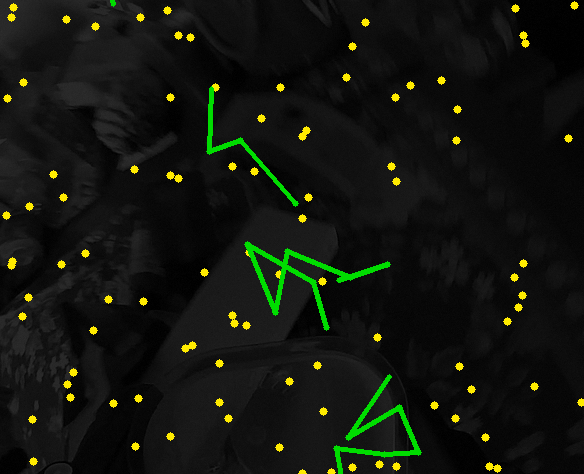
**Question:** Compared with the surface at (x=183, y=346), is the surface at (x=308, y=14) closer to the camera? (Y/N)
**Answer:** N.

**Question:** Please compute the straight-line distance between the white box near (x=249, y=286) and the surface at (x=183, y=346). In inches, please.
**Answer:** Approx. 1.8 inches.

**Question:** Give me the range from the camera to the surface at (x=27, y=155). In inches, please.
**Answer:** Approx. 12.3 inches.

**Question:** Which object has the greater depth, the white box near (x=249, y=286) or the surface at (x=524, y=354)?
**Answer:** The white box near (x=249, y=286).

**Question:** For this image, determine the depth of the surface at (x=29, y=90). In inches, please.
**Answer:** Approx. 12.2 inches.

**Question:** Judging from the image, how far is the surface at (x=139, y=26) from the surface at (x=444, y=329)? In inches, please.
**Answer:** Approx. 12.5 inches.

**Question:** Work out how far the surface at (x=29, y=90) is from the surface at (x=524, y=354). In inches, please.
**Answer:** Approx. 17.4 inches.

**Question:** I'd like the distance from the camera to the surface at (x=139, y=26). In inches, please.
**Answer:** Approx. 11.2 inches.

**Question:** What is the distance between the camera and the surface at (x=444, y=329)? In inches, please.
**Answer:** Approx. 7.3 inches.

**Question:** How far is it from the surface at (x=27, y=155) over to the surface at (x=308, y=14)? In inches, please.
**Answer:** Approx. 10.8 inches.

